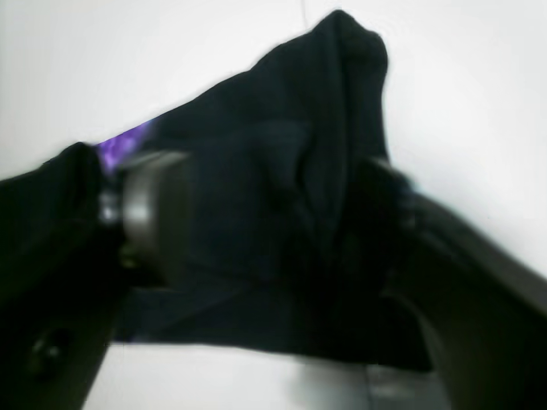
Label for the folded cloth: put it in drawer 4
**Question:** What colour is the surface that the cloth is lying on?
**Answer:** White

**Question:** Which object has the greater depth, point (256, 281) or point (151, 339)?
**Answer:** point (151, 339)

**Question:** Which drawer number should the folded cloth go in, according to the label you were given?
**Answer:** Drawer 4

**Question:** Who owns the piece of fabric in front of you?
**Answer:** I can't tell from the photo who owns it.

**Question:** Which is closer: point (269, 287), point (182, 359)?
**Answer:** point (269, 287)

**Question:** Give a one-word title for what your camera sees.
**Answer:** Fabric

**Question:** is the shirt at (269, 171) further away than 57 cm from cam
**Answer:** no

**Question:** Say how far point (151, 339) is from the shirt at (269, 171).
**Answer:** 17.9 cm

